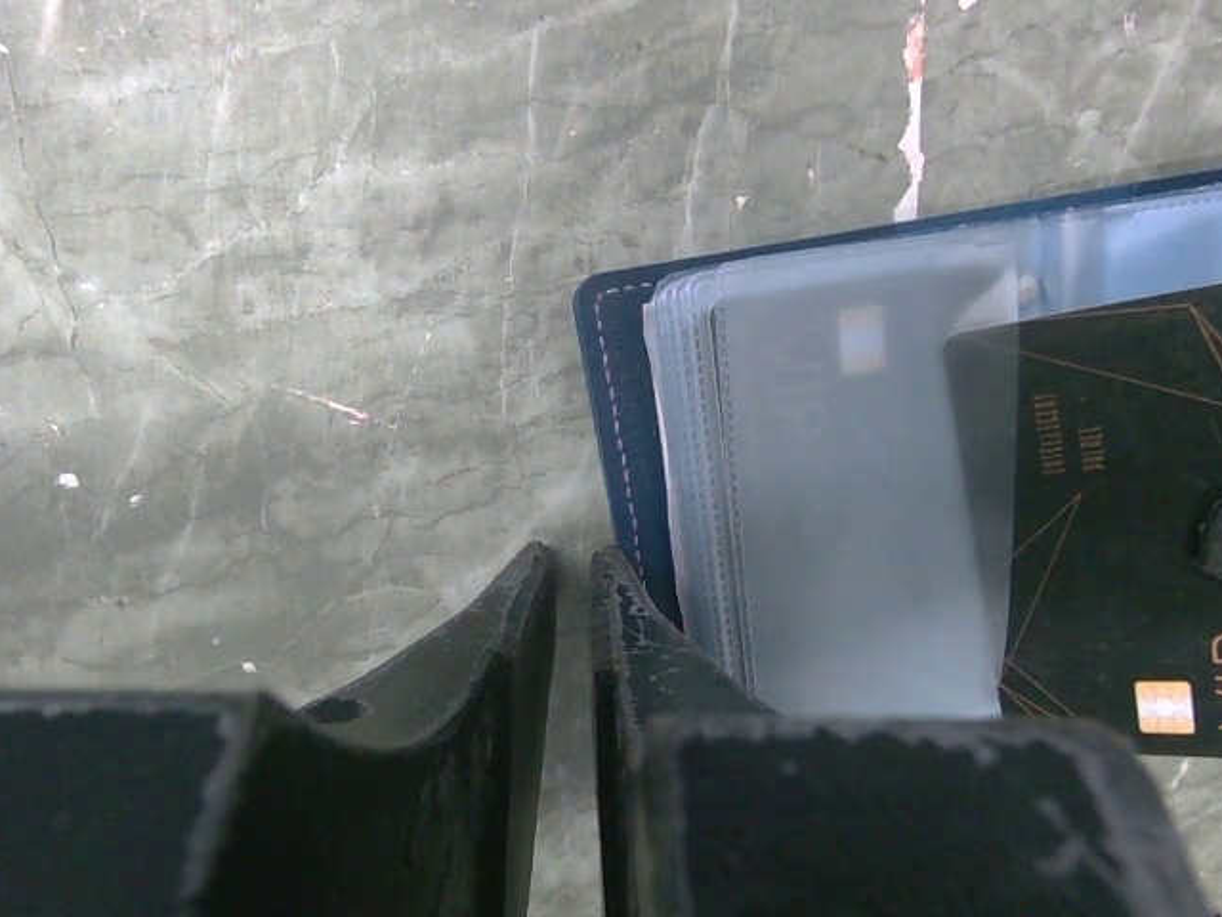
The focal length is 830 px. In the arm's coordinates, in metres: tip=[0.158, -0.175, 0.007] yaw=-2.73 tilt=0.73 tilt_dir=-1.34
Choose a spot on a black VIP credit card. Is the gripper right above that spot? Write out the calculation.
Black VIP credit card: at (1177, 386)
Going straight down, the gripper lands at: (568, 554)
Error right in the picture ~ 0.095 m
Error up in the picture ~ 0.034 m
Picture right, in the arm's axes = (cos(yaw), sin(yaw)) = (cos(-2.73), sin(-2.73)) = (-0.916, -0.400)
Picture up, in the arm's axes = (-sin(yaw), cos(yaw)) = (0.400, -0.916)
Move = error right * picture right + error up * picture up = 0.095 * (-0.916, -0.400) + 0.034 * (0.400, -0.916) = (-0.073, -0.069) m
Target = tip + move = (0.158, -0.175) + (-0.073, -0.069) = (0.085, -0.244) m
Distance to move = sqrt((-0.073)**2 + (-0.069)**2) = 0.100 m
Lined up (within 0.02 m)? 0.100 >= 0.02, so no
